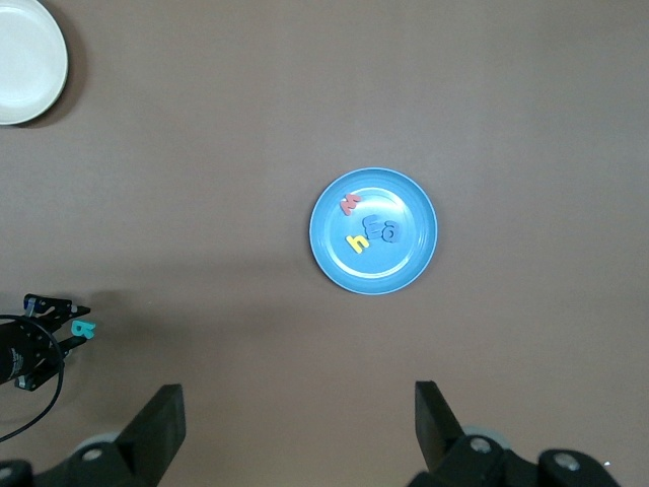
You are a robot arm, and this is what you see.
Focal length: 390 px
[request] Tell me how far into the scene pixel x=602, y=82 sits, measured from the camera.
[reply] 61.1 centimetres
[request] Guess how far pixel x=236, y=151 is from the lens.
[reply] 61.7 centimetres
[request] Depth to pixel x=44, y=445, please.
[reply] 65.8 centimetres
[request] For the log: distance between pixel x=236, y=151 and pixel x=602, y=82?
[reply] 58.6 centimetres
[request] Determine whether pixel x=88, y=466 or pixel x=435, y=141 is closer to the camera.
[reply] pixel x=88, y=466
